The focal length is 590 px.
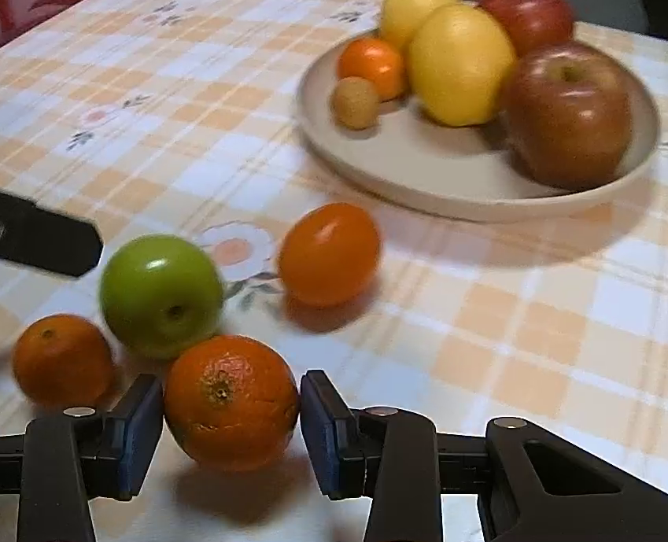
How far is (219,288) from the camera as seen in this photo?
0.666 ft

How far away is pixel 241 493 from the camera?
0.576 ft

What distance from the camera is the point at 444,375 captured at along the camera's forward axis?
202mm

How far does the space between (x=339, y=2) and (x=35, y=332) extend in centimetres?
38.8

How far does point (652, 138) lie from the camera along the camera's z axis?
0.820 ft

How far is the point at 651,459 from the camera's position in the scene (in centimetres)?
16.9

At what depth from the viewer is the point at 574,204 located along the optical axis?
22.4 centimetres

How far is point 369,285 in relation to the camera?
0.771 feet

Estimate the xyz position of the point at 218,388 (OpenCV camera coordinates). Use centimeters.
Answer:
(-2.6, 2.7, 13.2)

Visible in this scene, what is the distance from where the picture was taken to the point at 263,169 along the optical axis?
296 mm

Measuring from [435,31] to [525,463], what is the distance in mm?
245

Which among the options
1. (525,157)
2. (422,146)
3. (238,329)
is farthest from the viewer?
(422,146)

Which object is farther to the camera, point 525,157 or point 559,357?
point 525,157

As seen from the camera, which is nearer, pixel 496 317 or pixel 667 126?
pixel 496 317

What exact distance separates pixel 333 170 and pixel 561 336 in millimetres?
140

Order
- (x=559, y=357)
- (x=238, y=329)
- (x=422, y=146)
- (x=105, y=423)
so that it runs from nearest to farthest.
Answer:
(x=105, y=423) → (x=559, y=357) → (x=238, y=329) → (x=422, y=146)

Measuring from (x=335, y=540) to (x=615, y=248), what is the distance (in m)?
0.17

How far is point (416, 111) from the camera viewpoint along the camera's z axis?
314mm

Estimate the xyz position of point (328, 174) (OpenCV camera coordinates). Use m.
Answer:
(-0.002, -0.048, 0.290)

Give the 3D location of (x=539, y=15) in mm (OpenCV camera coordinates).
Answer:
(118, -136, 287)

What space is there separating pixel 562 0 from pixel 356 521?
289 millimetres

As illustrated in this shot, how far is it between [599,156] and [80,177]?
0.27 m
